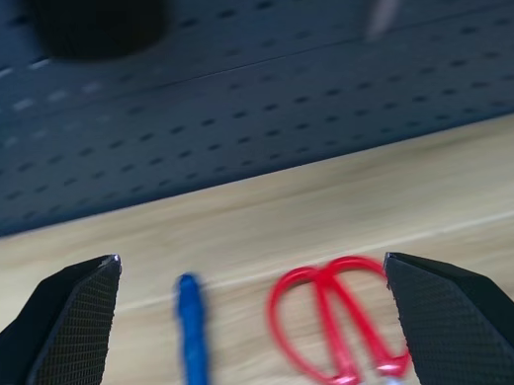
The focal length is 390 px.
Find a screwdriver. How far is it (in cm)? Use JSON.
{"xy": [194, 343], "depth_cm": 24.5}
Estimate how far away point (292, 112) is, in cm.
29.4
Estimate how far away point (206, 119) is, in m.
0.289
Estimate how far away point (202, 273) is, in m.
0.290
